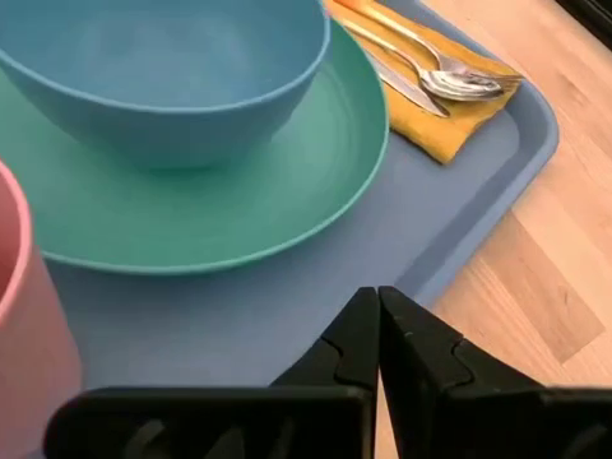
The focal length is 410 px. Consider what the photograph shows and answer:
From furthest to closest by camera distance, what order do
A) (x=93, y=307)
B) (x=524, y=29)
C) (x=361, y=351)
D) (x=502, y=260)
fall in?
(x=524, y=29), (x=502, y=260), (x=93, y=307), (x=361, y=351)

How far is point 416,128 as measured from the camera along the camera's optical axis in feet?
0.934

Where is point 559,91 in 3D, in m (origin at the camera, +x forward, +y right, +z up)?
(0.379, 0.245, 0.134)

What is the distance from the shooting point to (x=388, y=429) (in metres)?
0.189

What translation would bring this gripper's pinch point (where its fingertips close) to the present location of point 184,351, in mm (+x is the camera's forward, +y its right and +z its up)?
(82, -73, -36)

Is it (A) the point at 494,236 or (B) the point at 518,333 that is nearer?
(B) the point at 518,333

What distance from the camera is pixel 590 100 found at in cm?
38.4

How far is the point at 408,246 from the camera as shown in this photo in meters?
0.246

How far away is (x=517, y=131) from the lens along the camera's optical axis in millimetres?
328

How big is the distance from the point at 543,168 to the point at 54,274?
0.334 metres

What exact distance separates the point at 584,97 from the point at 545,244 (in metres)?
0.211

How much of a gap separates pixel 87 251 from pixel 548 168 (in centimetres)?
32.4

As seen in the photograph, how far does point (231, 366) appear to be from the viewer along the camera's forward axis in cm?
19.0

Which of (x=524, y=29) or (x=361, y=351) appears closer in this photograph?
(x=361, y=351)

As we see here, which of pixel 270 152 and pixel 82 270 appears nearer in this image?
pixel 82 270

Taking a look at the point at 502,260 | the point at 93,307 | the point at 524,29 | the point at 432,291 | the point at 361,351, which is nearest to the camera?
the point at 361,351

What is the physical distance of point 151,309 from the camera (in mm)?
196

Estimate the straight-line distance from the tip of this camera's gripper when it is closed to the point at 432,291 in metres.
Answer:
0.129

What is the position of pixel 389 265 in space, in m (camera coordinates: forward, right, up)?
(0.236, 0.049, -0.021)

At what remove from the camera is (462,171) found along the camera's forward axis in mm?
290

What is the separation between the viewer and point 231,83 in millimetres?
253

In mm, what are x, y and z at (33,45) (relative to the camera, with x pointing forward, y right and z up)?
(207, -131, 89)

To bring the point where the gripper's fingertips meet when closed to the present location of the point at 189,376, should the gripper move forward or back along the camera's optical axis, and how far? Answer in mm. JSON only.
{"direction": "forward", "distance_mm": 77}

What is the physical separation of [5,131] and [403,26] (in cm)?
29.1

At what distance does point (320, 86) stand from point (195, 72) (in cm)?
8.2

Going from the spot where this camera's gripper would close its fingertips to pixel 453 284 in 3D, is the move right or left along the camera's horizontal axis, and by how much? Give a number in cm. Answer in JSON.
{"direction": "right", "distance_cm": 7.0}
